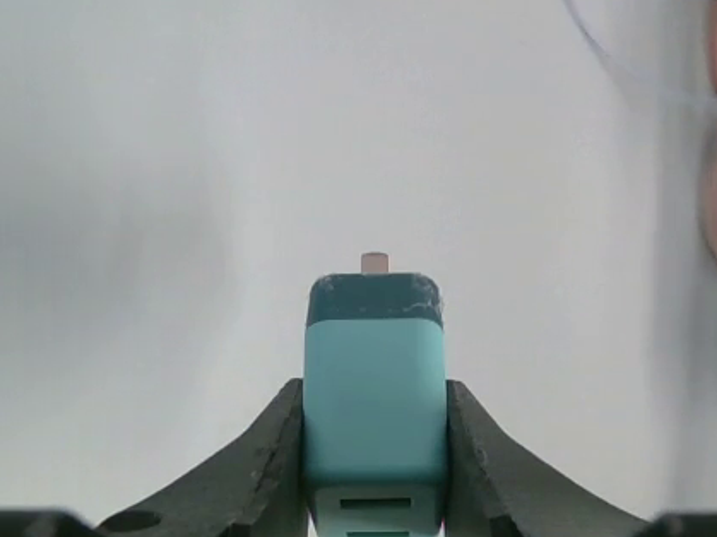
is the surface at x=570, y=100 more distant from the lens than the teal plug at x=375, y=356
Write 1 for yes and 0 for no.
1

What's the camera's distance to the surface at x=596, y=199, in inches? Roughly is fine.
That's 14 inches.

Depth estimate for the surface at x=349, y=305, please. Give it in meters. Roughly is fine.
The camera is 0.13 meters from the surface at x=349, y=305.

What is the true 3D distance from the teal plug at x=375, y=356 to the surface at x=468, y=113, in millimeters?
Best guess: 202 millimeters.

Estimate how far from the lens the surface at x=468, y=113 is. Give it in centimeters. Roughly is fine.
Looks like 30 centimeters.

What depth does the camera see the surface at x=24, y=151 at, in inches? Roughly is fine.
Close to 7 inches.

